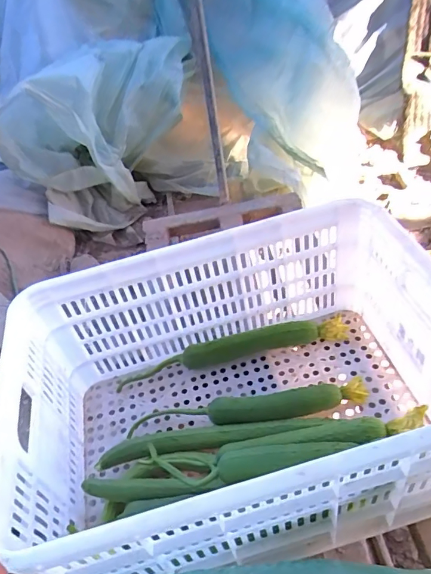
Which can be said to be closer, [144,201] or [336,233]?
[336,233]

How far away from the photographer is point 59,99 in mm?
1351

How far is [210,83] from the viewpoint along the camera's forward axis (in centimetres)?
115.8

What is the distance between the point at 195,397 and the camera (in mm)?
830

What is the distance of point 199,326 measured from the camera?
85.4cm

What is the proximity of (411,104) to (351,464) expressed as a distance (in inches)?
66.72

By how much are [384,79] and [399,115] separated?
193 millimetres

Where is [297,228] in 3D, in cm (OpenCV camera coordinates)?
(13.9, -9.8, 75.9)

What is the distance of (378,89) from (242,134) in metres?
0.583

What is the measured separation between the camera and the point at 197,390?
837mm

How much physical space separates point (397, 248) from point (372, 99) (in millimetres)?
1426

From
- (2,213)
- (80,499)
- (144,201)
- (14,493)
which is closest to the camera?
(14,493)

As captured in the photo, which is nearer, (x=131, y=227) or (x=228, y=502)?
(x=228, y=502)

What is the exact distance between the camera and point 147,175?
1.758m

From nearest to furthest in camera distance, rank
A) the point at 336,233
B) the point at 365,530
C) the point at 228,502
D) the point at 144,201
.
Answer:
the point at 228,502 → the point at 365,530 → the point at 336,233 → the point at 144,201

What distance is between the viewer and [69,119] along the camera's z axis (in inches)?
53.50

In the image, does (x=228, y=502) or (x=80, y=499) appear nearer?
(x=228, y=502)

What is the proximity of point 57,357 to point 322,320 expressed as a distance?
0.504m

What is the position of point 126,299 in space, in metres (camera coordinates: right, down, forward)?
(-0.152, 0.022, 0.769)

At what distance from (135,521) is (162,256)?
40.5 cm

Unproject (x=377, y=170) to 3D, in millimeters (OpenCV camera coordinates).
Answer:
(632, -455, 1751)

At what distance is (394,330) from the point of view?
2.490ft

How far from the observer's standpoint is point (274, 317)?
2.900ft
